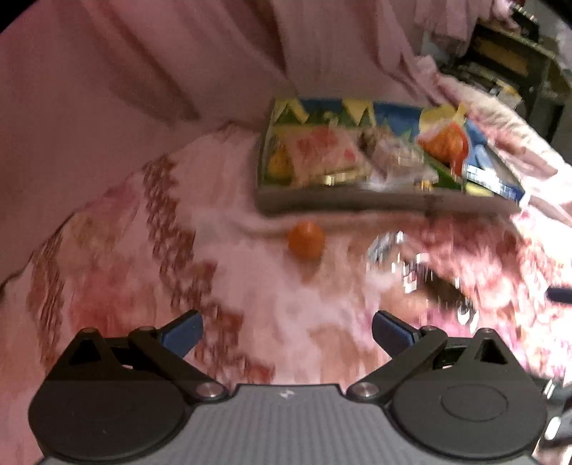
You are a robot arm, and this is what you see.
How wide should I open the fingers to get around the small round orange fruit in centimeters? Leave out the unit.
3.3
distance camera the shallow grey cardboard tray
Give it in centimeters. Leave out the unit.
25.4
